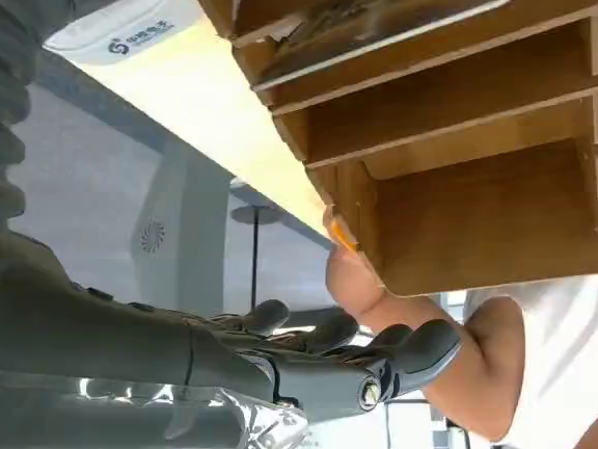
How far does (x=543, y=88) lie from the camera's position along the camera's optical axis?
0.422 ft

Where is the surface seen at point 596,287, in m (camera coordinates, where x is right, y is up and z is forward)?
(0.445, -0.094, 0.642)

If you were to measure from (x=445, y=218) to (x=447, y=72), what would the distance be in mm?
77

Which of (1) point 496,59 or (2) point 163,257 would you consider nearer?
(1) point 496,59

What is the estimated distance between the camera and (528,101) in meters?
0.129

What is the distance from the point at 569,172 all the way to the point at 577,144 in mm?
13

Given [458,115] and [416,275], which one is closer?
[458,115]

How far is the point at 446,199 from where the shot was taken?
0.691ft

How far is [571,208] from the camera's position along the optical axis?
0.593 ft

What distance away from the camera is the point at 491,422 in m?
0.655

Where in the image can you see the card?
[382,11]

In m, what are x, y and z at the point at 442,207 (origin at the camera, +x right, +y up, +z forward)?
(0.068, 0.008, 0.210)

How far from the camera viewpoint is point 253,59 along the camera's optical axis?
14.3cm

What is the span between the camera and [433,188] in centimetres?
21.6

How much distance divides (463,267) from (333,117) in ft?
0.289

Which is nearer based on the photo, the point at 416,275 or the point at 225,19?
the point at 225,19

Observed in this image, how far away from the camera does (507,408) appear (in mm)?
652
